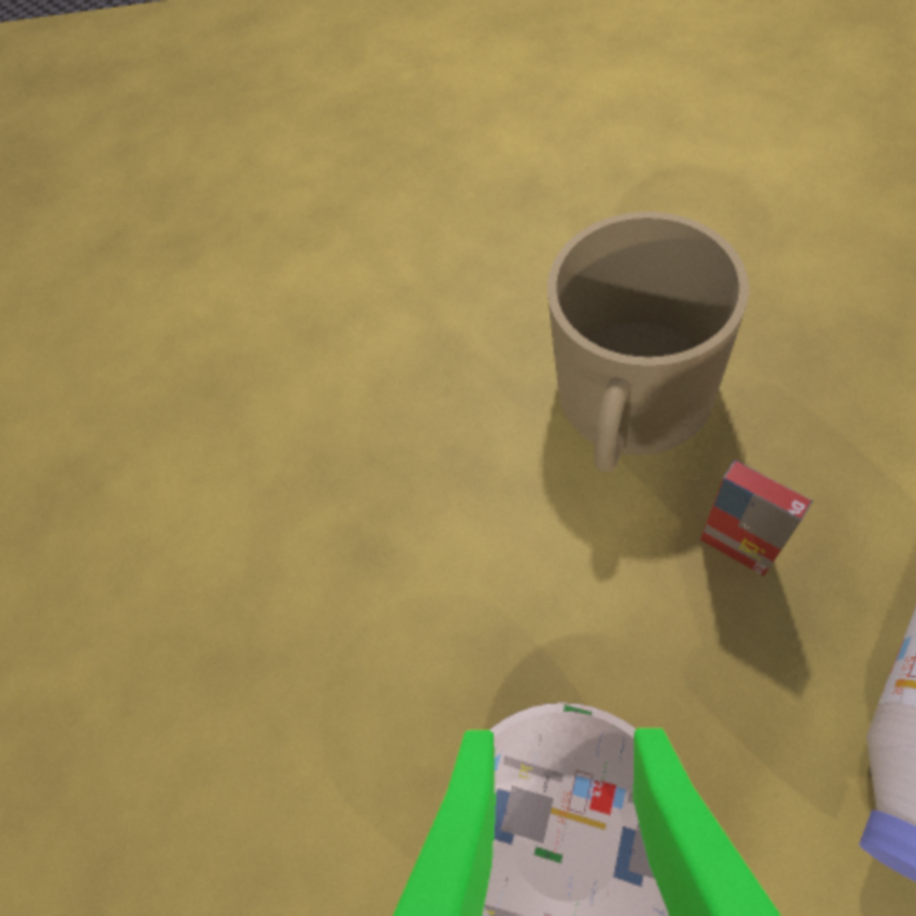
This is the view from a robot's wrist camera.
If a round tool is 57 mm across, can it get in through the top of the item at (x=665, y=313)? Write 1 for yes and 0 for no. 1
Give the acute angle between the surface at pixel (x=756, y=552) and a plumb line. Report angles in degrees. Approx. 0 deg.
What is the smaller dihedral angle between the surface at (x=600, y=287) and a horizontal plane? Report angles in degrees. Approx. 89 deg.
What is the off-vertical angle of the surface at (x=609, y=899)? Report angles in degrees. Approx. 64 deg.
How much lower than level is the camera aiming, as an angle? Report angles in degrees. Approx. 60 deg.
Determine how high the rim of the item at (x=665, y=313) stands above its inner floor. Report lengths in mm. Approx. 79 mm.
